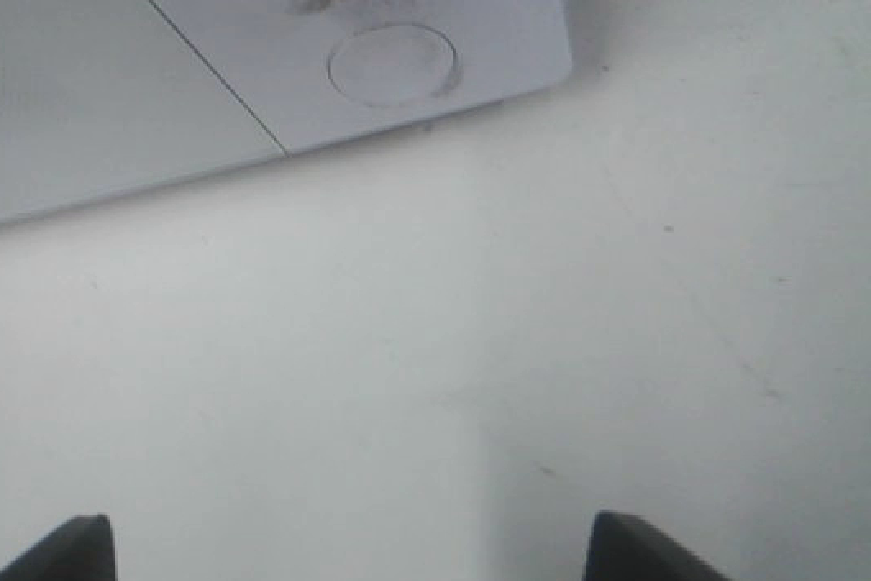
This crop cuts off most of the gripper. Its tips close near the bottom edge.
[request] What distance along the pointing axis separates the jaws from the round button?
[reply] Approx. 14.1 cm.
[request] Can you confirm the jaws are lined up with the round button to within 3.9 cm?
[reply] Nope.
